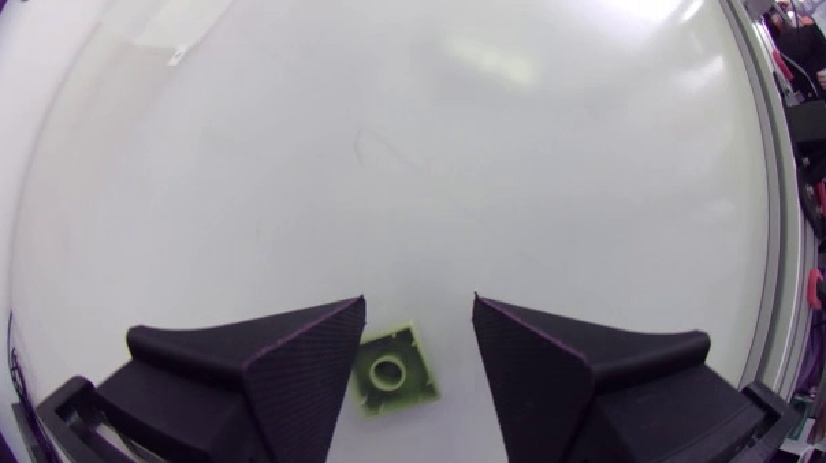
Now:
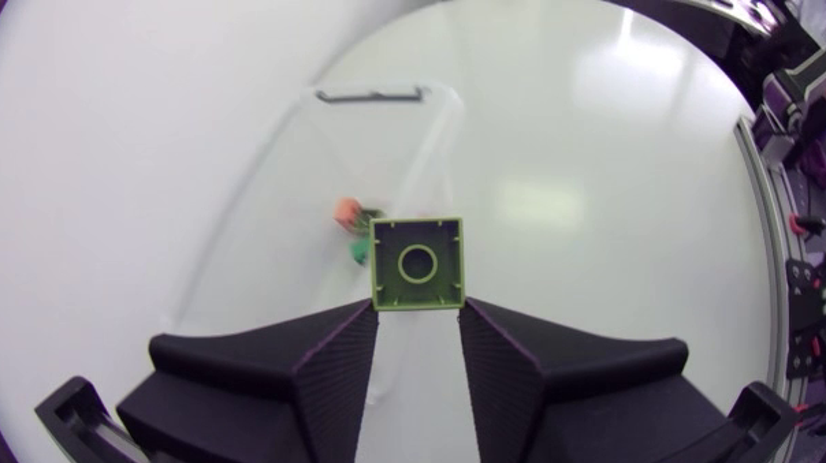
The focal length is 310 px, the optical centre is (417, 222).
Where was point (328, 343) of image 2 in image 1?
on the gripper
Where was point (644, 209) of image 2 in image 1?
out of view
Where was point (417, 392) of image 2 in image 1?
[220, 39]
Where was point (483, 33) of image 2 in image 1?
out of view
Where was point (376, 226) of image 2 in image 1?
moved
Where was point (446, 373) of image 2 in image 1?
[262, 13]
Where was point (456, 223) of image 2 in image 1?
moved
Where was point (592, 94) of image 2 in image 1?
out of view
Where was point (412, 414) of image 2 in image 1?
[202, 66]
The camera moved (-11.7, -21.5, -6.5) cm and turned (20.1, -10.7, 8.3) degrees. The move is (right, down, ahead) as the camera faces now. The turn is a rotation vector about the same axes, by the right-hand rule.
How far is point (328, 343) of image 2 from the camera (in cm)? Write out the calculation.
In image 1: it moves with the camera, so can't triangulate
Depth ≈ 6.1 cm
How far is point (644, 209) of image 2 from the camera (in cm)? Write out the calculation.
In image 1: out of view, so can't triangulate
Depth ≈ 30.8 cm
